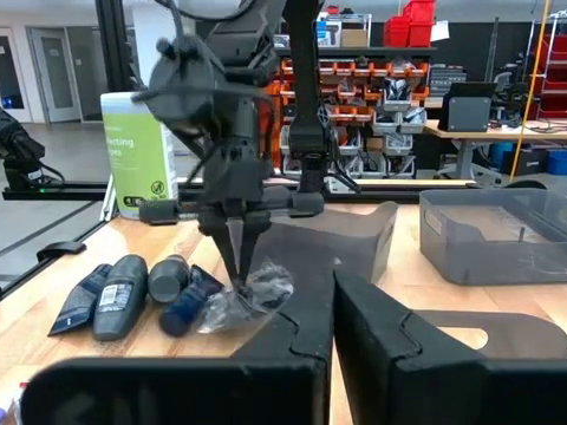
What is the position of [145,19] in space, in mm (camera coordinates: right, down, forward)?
(-1404, -1973, 3935)

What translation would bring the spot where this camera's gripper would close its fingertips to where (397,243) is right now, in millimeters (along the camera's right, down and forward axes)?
(156, 27, 455)

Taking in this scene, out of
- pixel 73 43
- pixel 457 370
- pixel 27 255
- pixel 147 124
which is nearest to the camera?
pixel 457 370

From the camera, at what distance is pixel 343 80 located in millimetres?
2263

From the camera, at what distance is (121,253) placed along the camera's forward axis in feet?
1.802

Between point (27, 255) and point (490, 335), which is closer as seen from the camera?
point (490, 335)

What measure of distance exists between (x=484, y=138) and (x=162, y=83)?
2.186m

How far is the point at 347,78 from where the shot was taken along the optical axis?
7.395ft

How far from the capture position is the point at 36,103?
464.7 centimetres

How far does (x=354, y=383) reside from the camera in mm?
78

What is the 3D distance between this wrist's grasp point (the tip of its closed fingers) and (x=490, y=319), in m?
0.209

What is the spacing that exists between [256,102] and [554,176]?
13.393 feet

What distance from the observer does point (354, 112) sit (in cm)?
226.1

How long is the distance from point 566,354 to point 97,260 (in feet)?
1.724

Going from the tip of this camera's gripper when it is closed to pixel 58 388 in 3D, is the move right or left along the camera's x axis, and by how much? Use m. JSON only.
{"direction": "left", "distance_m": 0.034}

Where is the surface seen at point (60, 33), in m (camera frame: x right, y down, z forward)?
(-2.615, -2.103, 4.535)

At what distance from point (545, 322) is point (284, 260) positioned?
24.9 cm

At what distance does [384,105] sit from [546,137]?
35.23 inches

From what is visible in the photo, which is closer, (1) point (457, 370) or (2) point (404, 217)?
(1) point (457, 370)

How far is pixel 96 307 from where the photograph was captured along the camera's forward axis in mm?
389

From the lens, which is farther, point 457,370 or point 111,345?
point 111,345

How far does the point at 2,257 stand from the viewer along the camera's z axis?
239.1cm

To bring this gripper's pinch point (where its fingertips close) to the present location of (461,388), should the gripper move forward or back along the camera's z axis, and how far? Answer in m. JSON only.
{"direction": "back", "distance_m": 0.072}

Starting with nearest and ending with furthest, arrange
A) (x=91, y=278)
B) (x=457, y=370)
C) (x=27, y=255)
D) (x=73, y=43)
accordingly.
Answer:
1. (x=457, y=370)
2. (x=91, y=278)
3. (x=27, y=255)
4. (x=73, y=43)

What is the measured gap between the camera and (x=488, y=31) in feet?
11.438

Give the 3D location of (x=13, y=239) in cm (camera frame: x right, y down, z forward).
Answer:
(-183.5, 18.1, 262.4)

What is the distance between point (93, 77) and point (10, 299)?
5.047 m
